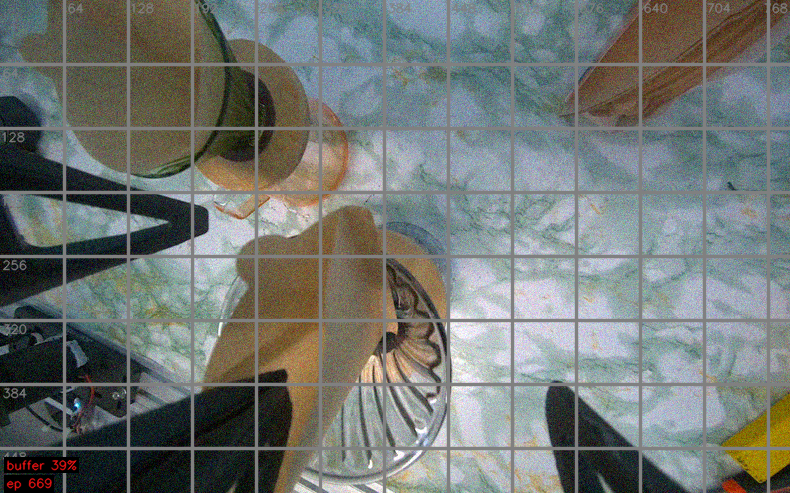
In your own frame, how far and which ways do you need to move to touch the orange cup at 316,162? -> Left 4.1 inches, up 1.0 inches, forward 9.2 inches.
